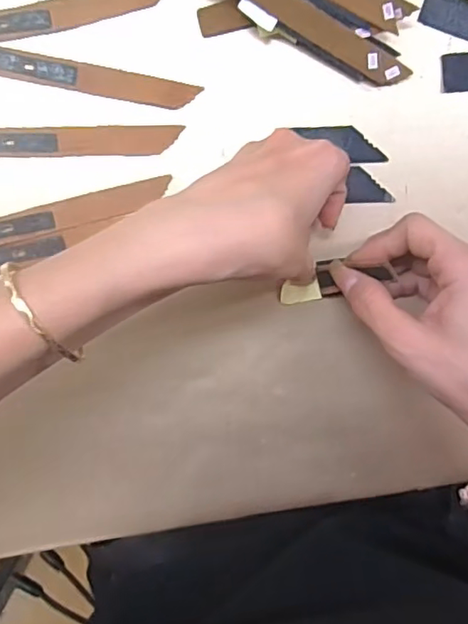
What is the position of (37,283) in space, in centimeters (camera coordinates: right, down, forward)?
(-7.4, -1.1, 22.0)

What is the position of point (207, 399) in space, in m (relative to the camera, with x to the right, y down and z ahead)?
(-0.016, 0.053, 0.356)

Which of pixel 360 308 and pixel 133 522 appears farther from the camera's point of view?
pixel 133 522

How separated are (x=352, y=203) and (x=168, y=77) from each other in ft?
0.432

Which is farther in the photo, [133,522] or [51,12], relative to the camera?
[133,522]

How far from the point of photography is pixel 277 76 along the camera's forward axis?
32.3cm

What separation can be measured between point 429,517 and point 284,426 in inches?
4.78

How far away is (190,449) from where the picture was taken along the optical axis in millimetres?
364

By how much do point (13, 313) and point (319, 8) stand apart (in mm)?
232

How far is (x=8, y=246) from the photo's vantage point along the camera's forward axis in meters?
0.330

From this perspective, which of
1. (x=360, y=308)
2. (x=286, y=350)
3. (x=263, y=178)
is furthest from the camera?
(x=286, y=350)

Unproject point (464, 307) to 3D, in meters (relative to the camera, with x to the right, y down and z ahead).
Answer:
(0.113, -0.003, 0.274)

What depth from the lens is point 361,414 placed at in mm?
363

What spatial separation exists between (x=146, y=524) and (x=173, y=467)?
0.039 m

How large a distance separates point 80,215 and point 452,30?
0.807 feet

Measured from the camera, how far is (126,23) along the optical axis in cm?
31.5

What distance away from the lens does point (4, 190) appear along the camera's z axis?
1.079 ft

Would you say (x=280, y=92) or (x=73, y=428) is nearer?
(x=280, y=92)

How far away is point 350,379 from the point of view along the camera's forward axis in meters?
0.359

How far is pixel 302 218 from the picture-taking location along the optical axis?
0.253 m

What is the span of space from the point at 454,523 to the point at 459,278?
0.203 metres

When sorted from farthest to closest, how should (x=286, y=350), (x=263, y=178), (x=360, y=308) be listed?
(x=286, y=350) → (x=360, y=308) → (x=263, y=178)

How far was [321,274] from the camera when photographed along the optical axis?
0.340m
